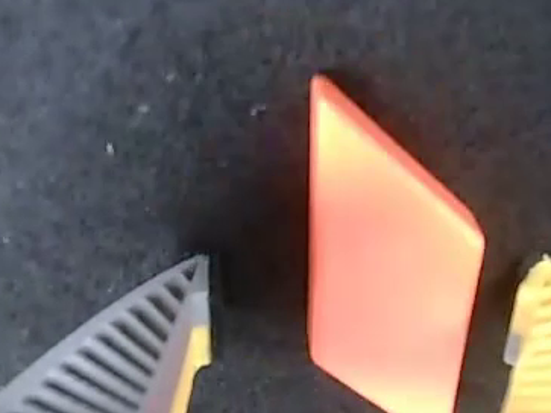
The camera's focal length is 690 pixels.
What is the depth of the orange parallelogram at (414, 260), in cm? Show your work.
True size ≈ 2.4 cm
Opposite edges: (310, 260), (480, 261)
Size in pixels = √((480 − 310)² + (261 − 260)²) = 170 px
Depth = focal length × true size / size in pixels = 690 × 2.4 / 170 = 9.7 cm
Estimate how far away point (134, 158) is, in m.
0.096
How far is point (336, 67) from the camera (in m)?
0.089
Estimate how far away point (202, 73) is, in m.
0.089
